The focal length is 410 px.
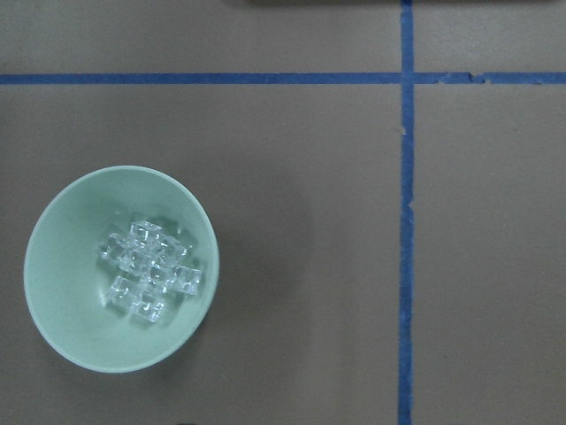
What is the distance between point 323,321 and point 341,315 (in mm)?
15

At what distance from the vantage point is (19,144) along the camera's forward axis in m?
0.36

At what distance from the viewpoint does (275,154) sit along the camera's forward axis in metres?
0.33

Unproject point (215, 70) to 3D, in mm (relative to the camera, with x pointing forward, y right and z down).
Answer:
(350, -59, -120)

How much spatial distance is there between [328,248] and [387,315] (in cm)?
6.5

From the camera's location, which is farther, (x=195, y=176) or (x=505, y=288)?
(x=195, y=176)

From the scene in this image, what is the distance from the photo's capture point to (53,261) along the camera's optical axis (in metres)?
0.29

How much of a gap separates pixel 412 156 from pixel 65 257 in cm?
27.2

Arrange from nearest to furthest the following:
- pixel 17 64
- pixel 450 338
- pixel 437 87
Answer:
pixel 450 338 → pixel 437 87 → pixel 17 64

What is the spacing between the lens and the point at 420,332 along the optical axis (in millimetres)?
295

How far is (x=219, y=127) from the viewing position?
0.34 meters

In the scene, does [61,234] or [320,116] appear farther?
[320,116]

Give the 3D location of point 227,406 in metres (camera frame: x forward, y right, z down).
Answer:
(0.302, -0.042, 0.144)

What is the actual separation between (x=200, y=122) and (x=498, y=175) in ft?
0.78

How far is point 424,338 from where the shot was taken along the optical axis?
0.29 meters

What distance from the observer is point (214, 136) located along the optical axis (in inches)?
13.37

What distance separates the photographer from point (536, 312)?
289 millimetres

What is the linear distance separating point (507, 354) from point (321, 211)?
0.543 feet

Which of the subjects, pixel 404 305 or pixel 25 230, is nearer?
pixel 404 305

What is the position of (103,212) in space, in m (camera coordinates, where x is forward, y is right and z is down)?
(0.314, -0.139, 0.001)

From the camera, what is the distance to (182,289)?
0.31 meters

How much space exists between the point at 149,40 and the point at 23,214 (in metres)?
0.19

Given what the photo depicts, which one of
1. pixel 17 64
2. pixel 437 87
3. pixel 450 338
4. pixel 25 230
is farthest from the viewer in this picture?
pixel 17 64
